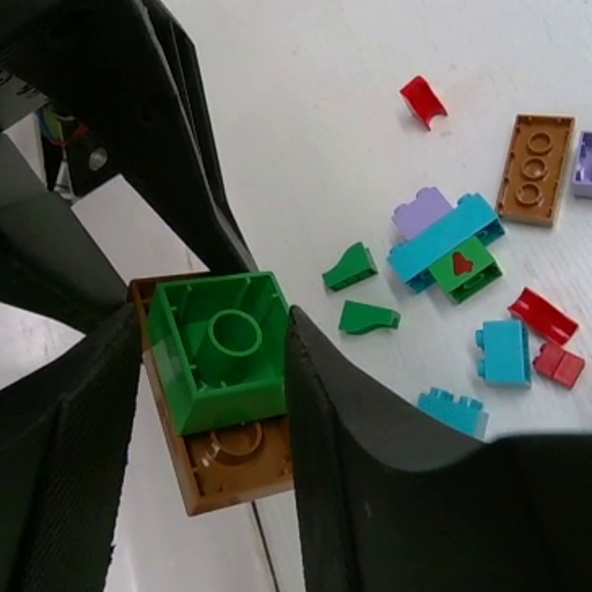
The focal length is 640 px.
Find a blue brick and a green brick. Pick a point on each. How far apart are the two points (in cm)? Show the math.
Blue brick: at (504, 348), depth ≈ 32.9 cm
Green brick: at (222, 345), depth ≈ 15.7 cm
Difference in the image plane ≈ 14.5 cm
Depth difference = 32.9 − 15.7 = 17.2 cm
Total distance = √(difference in the image plane² + depth difference²) = √(14.5² + 17.2²) = 22.5 cm
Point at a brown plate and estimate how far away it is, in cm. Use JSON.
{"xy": [535, 166], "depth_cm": 37.1}
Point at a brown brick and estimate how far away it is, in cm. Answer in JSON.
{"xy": [241, 459], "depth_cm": 15.0}
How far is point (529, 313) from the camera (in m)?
0.345
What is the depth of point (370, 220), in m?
0.420
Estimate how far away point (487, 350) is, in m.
0.333
